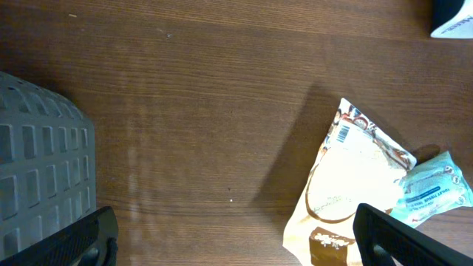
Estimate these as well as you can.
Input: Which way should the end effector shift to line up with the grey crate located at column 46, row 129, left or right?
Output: Left!
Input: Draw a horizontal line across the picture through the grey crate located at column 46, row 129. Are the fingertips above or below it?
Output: The fingertips appear below the grey crate located at column 46, row 129 in the picture.
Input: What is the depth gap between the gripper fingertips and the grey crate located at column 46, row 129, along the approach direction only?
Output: Estimated 12.2 cm.
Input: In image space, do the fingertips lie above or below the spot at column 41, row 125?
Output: In the image, the fingertips are below the spot at column 41, row 125.
